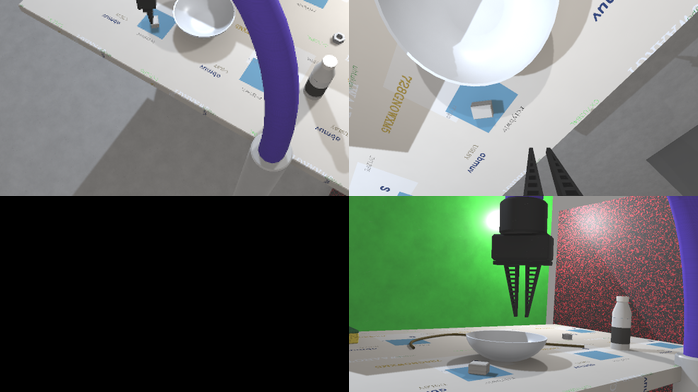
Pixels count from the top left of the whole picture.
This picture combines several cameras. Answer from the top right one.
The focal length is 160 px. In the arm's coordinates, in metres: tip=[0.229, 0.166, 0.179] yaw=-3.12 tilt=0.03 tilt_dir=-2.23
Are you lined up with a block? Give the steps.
Block: pixel (482, 110)
Where the gripper would land: (526, 105)
Error right in the picture ≈ -0.063 m
Error up in the picture ≈ 0.002 m
Picture right, in the arm's axes = (cos(yaw), sin(yaw)) = (cos(-3.12), sin(-3.12)) = (-1.000, -0.022)
Picture up, in the arm's axes = (-sin(yaw), cos(yaw)) = (0.022, -1.000)
Move = error right * picture right + error up * picture up = -0.063 * (-1.000, -0.022) + 0.002 * (0.022, -1.000) = (0.063, -0.001) m
Target = tip + move = (0.229, 0.166) + (0.063, -0.001) = (0.292, 0.165) m
Length of the move = sqrt(0.063^2 + (-0.001)^2) = 0.063 m
Lined up (within 0.02 m)? 0.063 >= 0.02, so no
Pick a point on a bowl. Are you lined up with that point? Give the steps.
Bowl: pixel (466, 3)
Where the gripper would land: (526, 105)
Error right in the picture ≈ -0.072 m
Error up in the picture ≈ 0.127 m
Picture right, in the arm's axes = (cos(yaw), sin(yaw)) = (cos(-3.12), sin(-3.12)) = (-1.000, -0.022)
Picture up, in the arm's axes = (-sin(yaw), cos(yaw)) = (0.022, -1.000)
Move = error right * picture right + error up * picture up = -0.072 * (-1.000, -0.022) + 0.127 * (0.022, -1.000) = (0.075, -0.125) m
Target = tip + move = (0.229, 0.166) + (0.075, -0.125) = (0.304, 0.041) m
Length of the move = sqrt(0.075^2 + (-0.125)^2) = 0.146 m
Lined up (within 0.02 m)? 0.146 >= 0.02, so no
